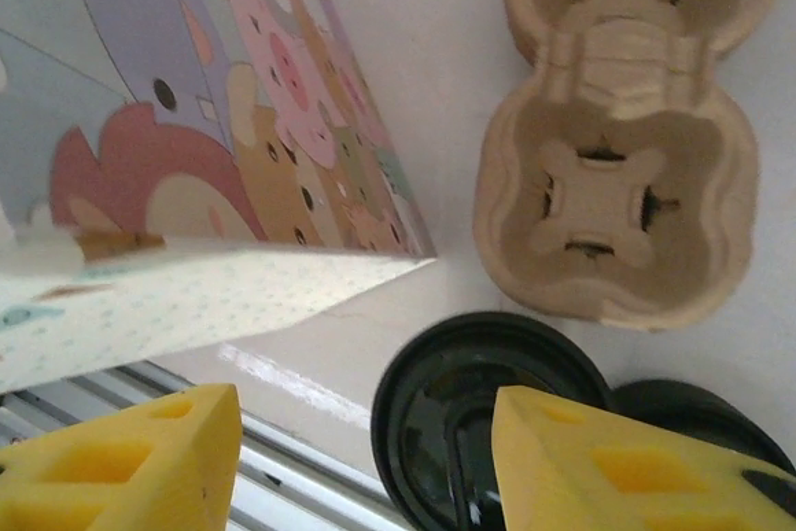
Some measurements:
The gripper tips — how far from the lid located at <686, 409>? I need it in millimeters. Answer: Around 210 mm.
